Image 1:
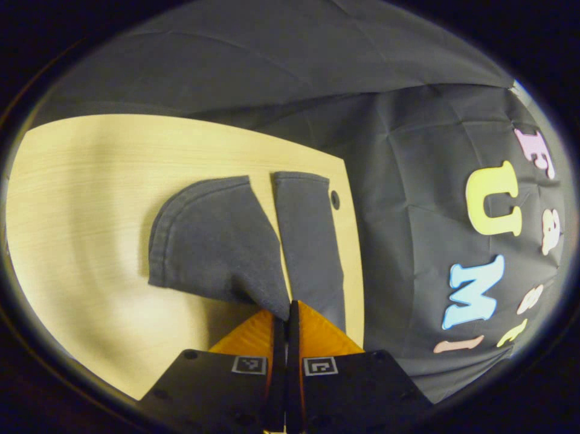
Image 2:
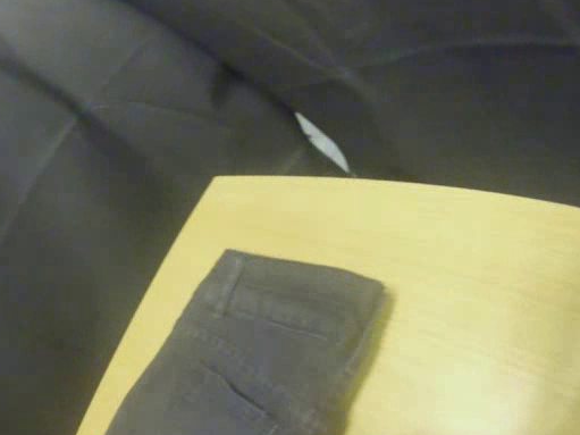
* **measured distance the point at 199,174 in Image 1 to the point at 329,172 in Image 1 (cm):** 43.1
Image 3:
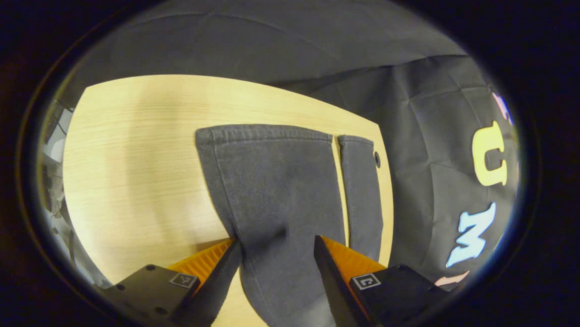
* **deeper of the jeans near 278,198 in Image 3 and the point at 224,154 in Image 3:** jeans near 278,198 in Image 3
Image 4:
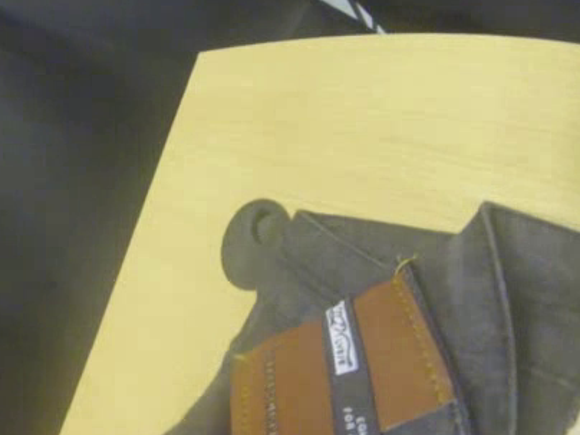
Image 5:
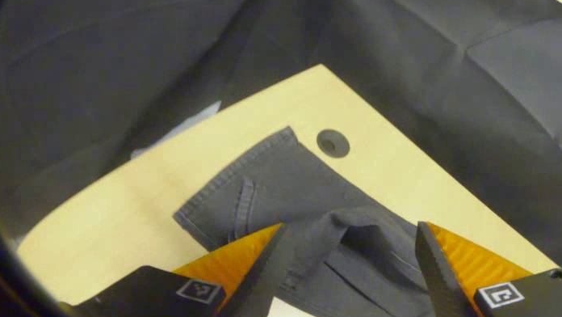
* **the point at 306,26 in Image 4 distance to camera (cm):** 54.2
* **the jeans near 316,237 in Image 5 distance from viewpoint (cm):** 31.5
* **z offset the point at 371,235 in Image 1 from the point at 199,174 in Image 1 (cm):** 57.2
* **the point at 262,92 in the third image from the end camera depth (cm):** 22.6
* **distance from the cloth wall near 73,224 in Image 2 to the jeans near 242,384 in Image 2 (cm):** 38.9
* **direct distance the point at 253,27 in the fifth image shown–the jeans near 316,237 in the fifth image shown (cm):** 104.9
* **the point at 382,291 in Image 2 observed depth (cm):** 22.3
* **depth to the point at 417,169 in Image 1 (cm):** 71.8
